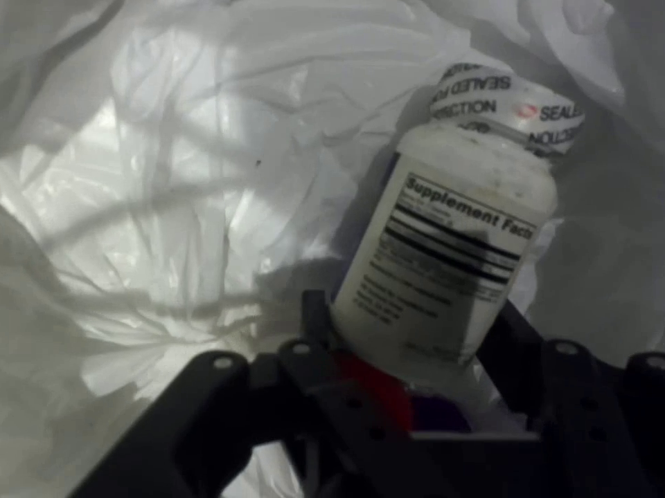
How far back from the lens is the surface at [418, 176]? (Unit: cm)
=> 13.4 centimetres
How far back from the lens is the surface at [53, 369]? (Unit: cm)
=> 17.0 centimetres
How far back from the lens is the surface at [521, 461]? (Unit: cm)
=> 9.1 centimetres
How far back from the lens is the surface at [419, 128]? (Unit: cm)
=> 14.2 centimetres
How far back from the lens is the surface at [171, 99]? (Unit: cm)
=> 14.9 centimetres
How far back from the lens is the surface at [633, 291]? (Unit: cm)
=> 19.6 centimetres
